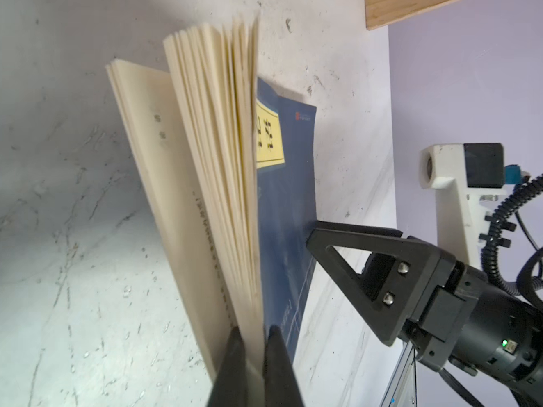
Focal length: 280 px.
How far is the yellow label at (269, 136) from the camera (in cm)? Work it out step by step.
Real span ≈ 3.9 cm
Opposite edges: (267, 108), (271, 165)
Span in the image = √((271 − 267)² + (165 − 108)²) = 57 px
Distance from the camera = focal length × real span / span in the image = 280 × 3.9 / 57 = 19.2 cm
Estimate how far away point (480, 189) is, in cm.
19.1
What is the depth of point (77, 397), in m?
0.121
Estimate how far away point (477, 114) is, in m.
0.436
